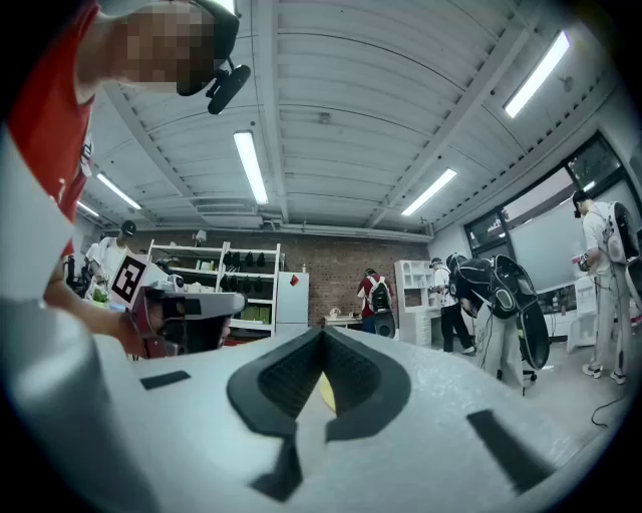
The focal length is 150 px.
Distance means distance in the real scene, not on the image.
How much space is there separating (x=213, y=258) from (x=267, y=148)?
8.022ft

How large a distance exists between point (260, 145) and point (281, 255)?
2064mm

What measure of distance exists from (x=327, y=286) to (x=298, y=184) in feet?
6.810

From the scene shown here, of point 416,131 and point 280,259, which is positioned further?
point 280,259

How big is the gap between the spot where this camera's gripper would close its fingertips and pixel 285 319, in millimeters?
2515

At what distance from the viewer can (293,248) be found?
3.320m

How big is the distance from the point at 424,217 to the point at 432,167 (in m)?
1.716

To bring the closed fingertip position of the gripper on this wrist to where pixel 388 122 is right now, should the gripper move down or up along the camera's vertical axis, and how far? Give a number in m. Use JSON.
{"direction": "up", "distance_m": 1.552}

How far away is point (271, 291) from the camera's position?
2.838 meters

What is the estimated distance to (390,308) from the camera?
6.938 feet

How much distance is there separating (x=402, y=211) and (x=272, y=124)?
241.4cm

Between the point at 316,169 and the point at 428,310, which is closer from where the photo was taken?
the point at 316,169

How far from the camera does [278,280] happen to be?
247.1 cm

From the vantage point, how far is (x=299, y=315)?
2367mm

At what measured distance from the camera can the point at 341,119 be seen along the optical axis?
1.371 metres

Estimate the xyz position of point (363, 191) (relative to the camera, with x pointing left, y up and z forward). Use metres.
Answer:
(-0.749, 1.098, 2.592)

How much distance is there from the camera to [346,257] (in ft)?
11.200

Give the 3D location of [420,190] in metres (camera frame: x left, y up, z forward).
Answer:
(-1.830, 1.141, 2.411)

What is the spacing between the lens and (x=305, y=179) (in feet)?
7.654

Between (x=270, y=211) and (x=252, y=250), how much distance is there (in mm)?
1065

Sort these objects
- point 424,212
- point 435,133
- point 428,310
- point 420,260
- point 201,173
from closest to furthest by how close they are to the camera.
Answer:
point 435,133
point 201,173
point 428,310
point 424,212
point 420,260

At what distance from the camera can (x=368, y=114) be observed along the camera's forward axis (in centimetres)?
128.5

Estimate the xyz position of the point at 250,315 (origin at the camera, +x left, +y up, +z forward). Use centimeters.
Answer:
(129.5, -113.5, 244.2)

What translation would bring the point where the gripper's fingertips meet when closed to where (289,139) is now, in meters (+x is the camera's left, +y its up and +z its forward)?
(0.409, 1.465, 1.512)

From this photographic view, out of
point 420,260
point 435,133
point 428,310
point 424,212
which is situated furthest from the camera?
point 420,260

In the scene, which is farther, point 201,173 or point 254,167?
point 201,173

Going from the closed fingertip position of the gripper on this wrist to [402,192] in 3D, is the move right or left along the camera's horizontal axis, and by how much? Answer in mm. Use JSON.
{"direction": "right", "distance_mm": 1348}
